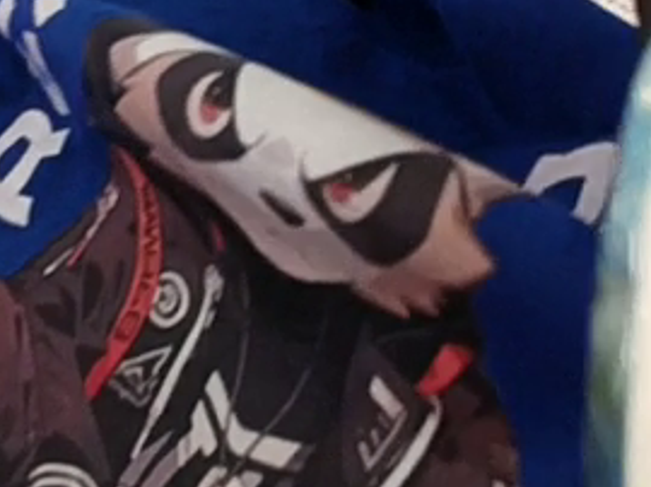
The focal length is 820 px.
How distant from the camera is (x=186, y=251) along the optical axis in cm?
17.9

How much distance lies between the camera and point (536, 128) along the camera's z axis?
22.4cm

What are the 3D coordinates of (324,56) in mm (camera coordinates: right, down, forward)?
(0, -57, 246)

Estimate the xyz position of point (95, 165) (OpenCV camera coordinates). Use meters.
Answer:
(-0.057, -0.019, 0.196)

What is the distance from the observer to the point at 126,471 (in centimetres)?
16.2

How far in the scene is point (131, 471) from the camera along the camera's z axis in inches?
6.39

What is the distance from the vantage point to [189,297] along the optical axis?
0.574 ft

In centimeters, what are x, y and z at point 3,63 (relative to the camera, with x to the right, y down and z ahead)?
(-8.9, -4.9, 21.1)

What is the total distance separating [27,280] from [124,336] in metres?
0.032

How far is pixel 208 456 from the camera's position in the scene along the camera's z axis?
16.0cm

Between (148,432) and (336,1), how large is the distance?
6.18 inches

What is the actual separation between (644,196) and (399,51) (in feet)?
0.714

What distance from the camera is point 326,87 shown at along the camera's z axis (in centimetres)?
23.9

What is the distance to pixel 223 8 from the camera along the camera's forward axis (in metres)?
0.258

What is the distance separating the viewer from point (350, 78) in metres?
0.241
